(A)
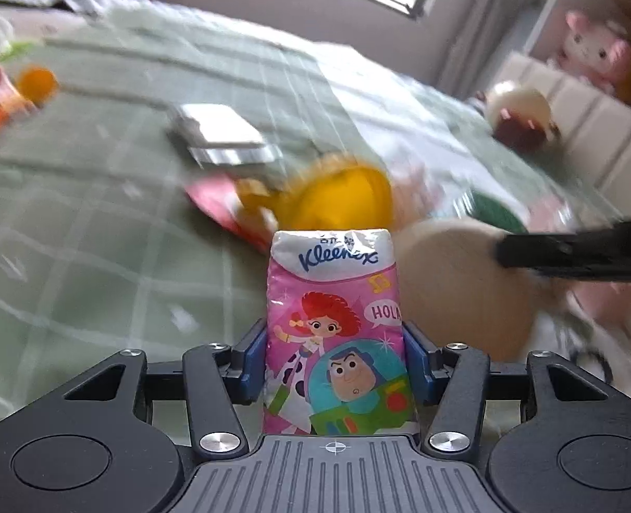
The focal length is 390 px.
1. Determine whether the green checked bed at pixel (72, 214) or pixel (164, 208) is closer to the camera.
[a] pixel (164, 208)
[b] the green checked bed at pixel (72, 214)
b
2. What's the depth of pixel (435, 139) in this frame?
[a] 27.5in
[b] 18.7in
a
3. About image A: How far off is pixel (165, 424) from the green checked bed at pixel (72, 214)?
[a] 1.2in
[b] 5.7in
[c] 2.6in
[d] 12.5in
b
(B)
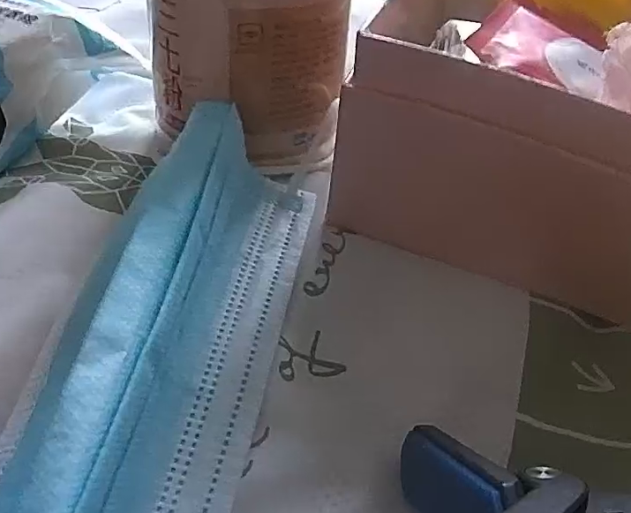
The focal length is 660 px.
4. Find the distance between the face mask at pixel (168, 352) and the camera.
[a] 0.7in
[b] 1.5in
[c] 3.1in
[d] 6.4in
d
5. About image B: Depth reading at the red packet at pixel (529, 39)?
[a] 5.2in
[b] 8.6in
b
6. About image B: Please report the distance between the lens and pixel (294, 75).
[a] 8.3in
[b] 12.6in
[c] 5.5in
a
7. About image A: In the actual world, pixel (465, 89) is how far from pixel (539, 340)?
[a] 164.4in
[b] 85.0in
b
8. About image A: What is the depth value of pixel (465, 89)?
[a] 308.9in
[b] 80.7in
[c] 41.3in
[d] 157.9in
b
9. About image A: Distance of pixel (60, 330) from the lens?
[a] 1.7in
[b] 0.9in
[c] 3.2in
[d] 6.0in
d
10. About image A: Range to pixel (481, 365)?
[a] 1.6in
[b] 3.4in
b
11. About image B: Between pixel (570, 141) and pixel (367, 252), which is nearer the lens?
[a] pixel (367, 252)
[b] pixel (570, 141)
b
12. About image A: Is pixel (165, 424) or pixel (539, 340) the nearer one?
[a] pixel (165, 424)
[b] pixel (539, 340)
a
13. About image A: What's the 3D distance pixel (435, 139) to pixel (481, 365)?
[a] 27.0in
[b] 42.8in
a
